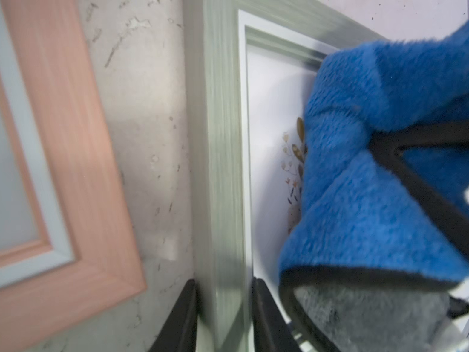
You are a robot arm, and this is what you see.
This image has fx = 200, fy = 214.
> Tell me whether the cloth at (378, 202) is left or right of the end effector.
right
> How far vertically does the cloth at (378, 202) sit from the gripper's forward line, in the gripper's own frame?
up: 41 millimeters
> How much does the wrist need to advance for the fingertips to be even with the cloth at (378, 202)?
8 millimeters
